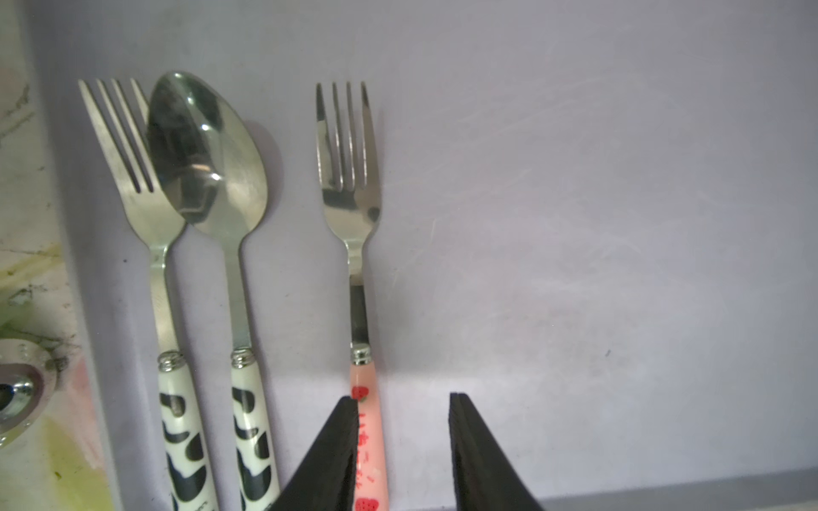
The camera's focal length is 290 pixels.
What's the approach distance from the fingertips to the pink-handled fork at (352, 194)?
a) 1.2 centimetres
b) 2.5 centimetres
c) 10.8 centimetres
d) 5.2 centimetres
d) 5.2 centimetres
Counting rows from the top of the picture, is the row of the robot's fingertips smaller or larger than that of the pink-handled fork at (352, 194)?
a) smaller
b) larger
b) larger
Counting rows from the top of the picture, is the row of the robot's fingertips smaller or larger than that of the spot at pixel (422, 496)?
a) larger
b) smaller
b) smaller
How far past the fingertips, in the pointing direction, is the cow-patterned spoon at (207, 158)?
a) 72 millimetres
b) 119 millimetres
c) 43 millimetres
c) 43 millimetres
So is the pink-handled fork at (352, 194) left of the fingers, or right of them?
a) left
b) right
a) left
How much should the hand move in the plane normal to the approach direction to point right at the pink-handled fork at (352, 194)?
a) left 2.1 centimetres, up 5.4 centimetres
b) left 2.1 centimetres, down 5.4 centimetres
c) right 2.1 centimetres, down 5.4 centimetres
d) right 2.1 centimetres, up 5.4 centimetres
a) left 2.1 centimetres, up 5.4 centimetres
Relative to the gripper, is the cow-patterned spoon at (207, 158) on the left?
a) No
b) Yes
b) Yes
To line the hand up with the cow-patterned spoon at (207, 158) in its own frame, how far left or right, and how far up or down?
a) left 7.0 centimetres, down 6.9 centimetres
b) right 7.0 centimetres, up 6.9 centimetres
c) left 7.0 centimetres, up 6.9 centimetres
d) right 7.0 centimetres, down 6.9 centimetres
c) left 7.0 centimetres, up 6.9 centimetres
